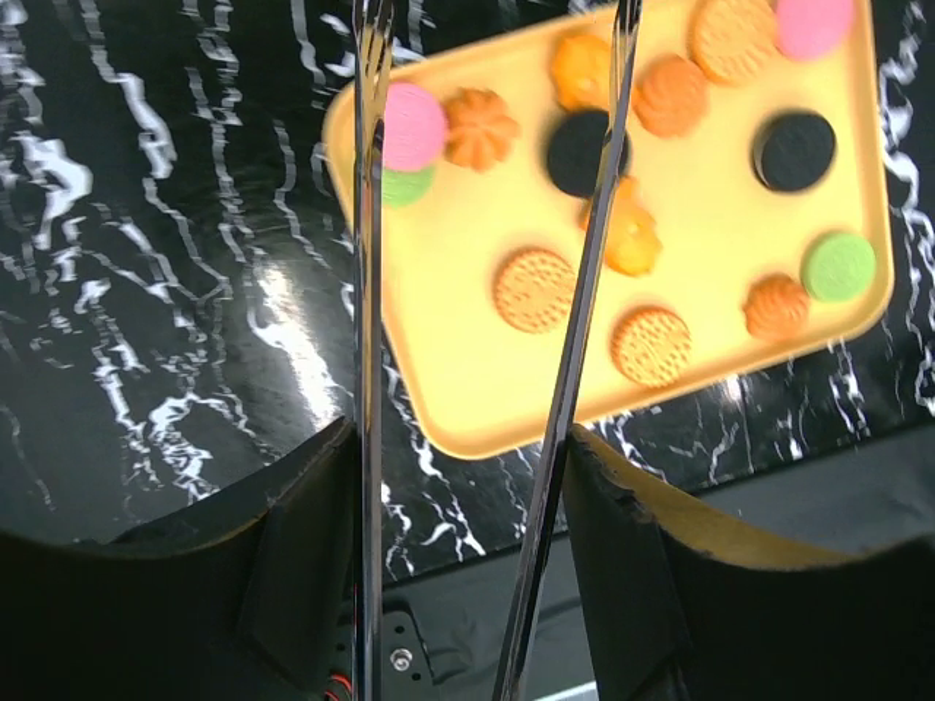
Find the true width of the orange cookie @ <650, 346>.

I'd estimate 5.0cm.

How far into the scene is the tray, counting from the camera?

34.6cm from the camera.

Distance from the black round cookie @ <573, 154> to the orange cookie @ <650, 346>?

The distance is about 12.2cm.

